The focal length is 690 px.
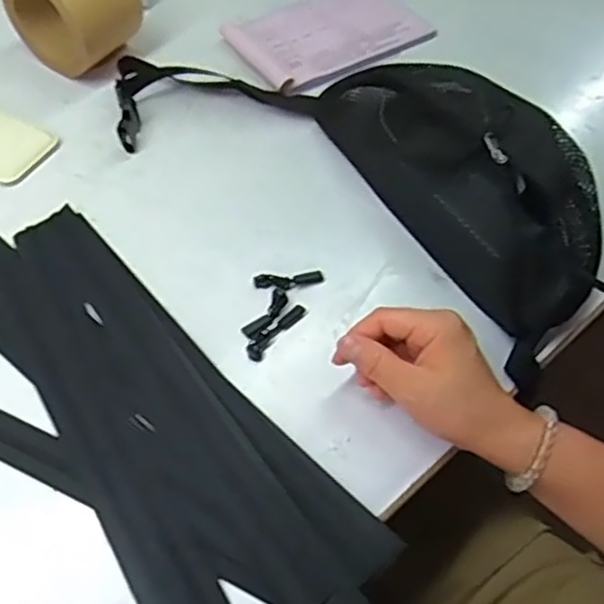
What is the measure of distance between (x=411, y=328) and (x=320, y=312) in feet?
0.307

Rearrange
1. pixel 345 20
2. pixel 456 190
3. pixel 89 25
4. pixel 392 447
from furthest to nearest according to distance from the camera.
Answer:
1. pixel 345 20
2. pixel 89 25
3. pixel 456 190
4. pixel 392 447

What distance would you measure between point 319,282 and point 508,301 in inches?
5.50

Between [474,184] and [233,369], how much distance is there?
223mm

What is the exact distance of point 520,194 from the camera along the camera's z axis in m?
0.521

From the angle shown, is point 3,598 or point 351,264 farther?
point 351,264

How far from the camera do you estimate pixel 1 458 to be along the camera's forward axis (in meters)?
0.443

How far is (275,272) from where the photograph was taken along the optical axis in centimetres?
53.7

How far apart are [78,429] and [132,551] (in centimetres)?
9.2

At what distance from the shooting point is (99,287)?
0.516 m

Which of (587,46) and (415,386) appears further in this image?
(587,46)

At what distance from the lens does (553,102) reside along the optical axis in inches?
50.28

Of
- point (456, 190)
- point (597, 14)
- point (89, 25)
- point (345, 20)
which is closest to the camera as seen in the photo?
point (456, 190)

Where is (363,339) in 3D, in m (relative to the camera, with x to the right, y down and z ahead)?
(0.039, 0.025, 0.453)

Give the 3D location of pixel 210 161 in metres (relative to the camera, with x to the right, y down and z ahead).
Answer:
(-0.080, -0.122, 0.596)

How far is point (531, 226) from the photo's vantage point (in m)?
0.512

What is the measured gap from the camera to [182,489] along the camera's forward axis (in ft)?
1.446

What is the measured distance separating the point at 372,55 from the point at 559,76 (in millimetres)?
672

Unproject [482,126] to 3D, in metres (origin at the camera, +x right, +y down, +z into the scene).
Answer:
(0.140, -0.137, 0.548)

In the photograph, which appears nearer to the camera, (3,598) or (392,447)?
(3,598)

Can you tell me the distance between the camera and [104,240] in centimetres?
54.3

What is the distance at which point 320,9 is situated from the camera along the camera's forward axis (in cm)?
69.0

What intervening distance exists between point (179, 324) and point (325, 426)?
13.2 cm
